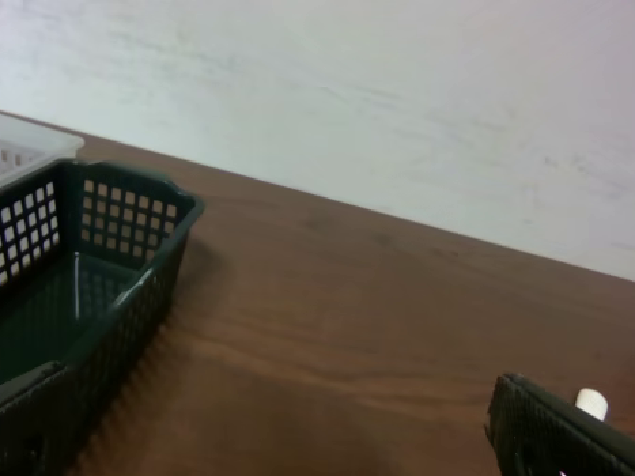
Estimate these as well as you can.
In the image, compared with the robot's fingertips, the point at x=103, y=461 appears lower.
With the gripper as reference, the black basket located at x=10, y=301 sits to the left.
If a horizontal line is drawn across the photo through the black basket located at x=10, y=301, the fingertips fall below it.
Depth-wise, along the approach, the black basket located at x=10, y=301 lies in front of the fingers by 0.201 metres.
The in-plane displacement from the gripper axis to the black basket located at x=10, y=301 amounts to 0.199 metres to the left and 0.101 metres down.
